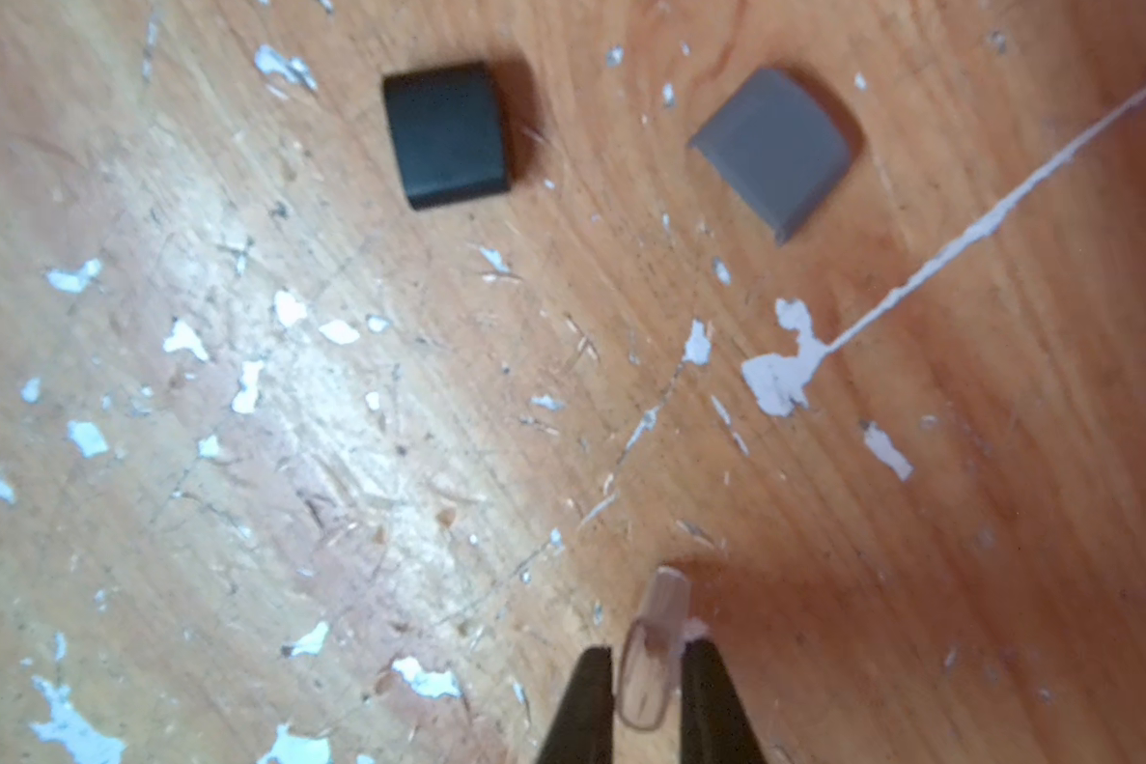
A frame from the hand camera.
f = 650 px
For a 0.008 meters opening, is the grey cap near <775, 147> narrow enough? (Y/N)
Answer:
N
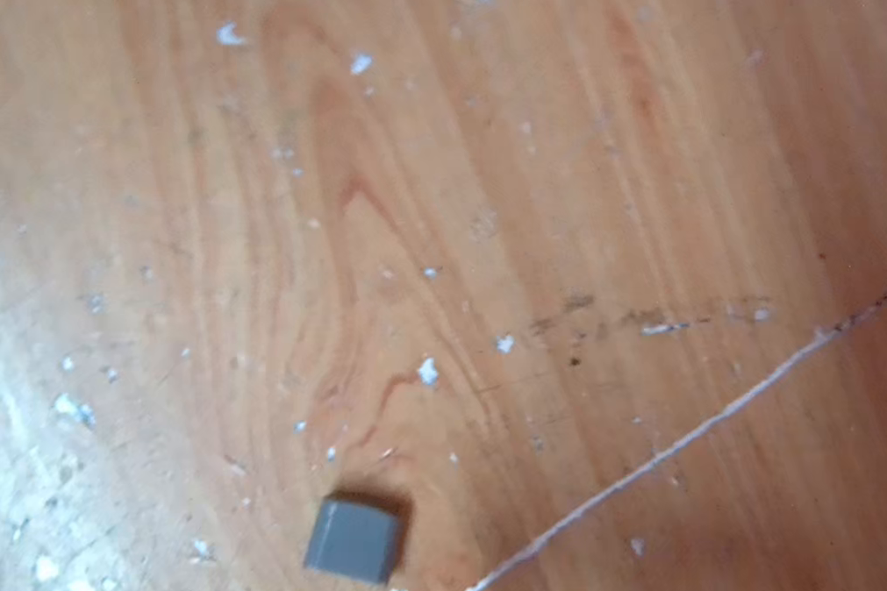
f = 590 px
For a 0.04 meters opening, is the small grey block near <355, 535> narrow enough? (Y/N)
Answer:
Y
